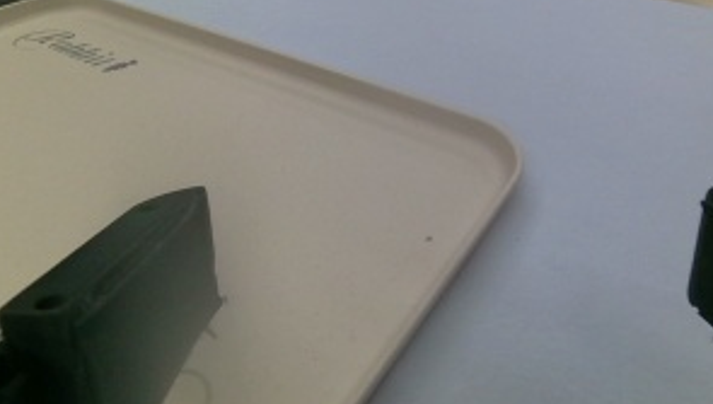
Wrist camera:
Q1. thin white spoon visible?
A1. No

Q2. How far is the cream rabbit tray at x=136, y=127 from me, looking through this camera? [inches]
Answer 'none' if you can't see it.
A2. 10.9 in

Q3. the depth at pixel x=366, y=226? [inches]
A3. 8.4 in

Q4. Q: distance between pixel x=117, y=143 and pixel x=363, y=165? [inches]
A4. 4.9 in

